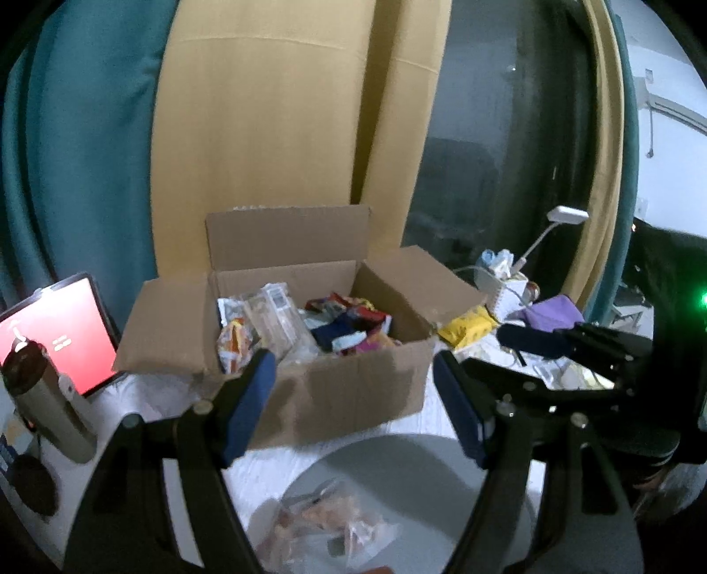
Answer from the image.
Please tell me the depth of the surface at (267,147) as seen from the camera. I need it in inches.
12.8 inches

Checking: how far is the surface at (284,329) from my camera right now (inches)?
15.4 inches

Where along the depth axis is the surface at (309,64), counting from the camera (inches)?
10.9 inches

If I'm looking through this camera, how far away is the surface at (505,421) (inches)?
2.5 inches

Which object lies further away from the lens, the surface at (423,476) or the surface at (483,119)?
the surface at (483,119)

